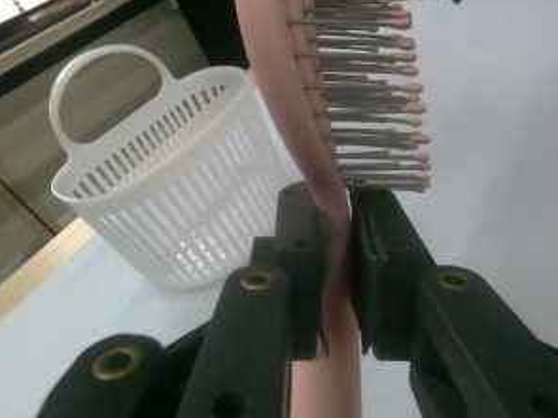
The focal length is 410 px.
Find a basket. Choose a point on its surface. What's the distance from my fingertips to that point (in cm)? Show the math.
Where the fingertips would meet: at (329, 218), depth ~ 11.4 cm
Basket: at (171, 184), depth ~ 21.5 cm
Ahead = object depth - fingertip depth = 21.5 - 11.4 = 10.1 cm
Right of the fingertips ~ -7.4 cm
Down from the fingertips ~ -1.1 cm
Straight-line distance = sqrt(ahead**2 + right**2 + down**2) = sqrt(10.1**2 + (-7.4)**2 + (-1.1)**2) = 12.6 cm
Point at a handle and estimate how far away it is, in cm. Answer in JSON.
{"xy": [86, 57], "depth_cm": 25.2}
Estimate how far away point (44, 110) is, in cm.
128.4
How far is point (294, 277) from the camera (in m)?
0.077
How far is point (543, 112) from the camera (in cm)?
28.1
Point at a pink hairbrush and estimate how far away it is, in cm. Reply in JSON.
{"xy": [316, 8], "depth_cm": 8.4}
